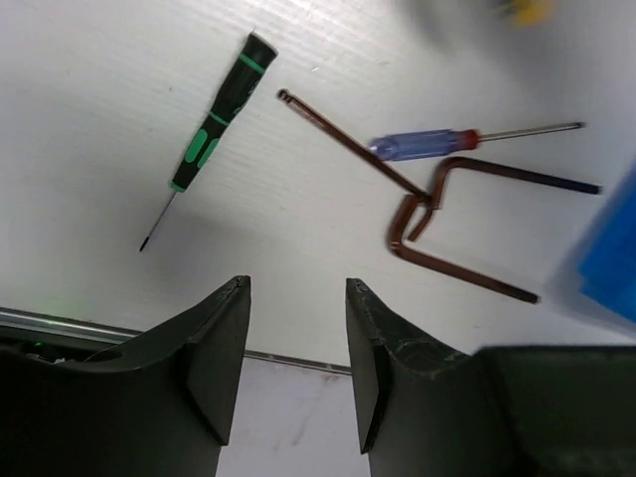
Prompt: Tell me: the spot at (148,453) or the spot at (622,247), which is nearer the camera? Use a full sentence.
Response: Between the spot at (148,453) and the spot at (622,247), the one more in the foreground is the spot at (148,453).

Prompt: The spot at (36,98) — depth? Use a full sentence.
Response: In this image, the depth of the spot at (36,98) is roughly 20.4 centimetres.

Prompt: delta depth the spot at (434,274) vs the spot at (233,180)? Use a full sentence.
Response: From the camera, the spot at (434,274) is more distant than the spot at (233,180) by 7.3 centimetres.

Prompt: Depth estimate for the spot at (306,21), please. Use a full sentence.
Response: The distance from the camera to the spot at (306,21) is 21.9 centimetres.

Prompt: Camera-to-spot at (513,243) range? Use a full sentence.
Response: In this image, the depth of the spot at (513,243) is roughly 32.7 centimetres.

